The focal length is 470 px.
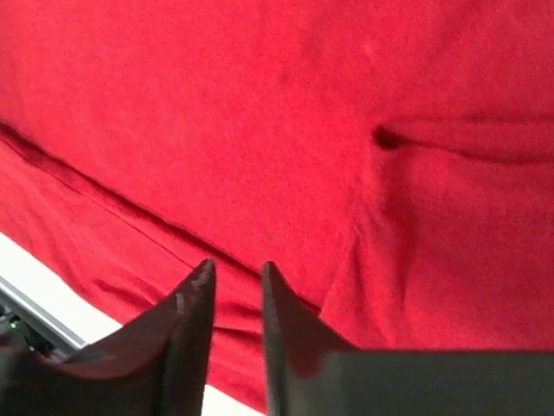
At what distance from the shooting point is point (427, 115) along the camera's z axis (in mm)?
167

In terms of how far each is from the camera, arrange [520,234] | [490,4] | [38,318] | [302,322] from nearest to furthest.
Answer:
[302,322], [490,4], [520,234], [38,318]

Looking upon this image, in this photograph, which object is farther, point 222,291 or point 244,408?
point 244,408

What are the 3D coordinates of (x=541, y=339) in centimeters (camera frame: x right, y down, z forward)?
(9.8, 4.9, 17.7)

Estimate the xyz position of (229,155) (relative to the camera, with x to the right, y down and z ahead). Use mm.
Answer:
(-23, -26, 228)

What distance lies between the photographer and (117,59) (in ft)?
0.810

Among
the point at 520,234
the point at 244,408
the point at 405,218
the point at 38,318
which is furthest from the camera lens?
the point at 38,318

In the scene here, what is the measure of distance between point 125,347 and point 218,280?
18.8 centimetres

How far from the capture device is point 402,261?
0.194 m

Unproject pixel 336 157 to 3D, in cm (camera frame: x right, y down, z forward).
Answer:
(2.4, -2.1, 19.5)

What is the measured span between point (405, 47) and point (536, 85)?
0.043m

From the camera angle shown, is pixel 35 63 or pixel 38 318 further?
pixel 38 318

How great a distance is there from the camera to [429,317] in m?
0.199

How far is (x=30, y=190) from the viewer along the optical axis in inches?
14.38

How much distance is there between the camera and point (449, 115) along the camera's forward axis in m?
0.163

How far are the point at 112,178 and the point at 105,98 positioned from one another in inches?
2.15

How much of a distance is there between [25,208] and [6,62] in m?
0.128

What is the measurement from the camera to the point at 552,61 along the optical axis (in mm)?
140

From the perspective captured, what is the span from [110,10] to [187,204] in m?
0.109

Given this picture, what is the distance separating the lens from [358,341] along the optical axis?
85mm

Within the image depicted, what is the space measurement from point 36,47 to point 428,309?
0.272 m

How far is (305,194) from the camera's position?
0.213m
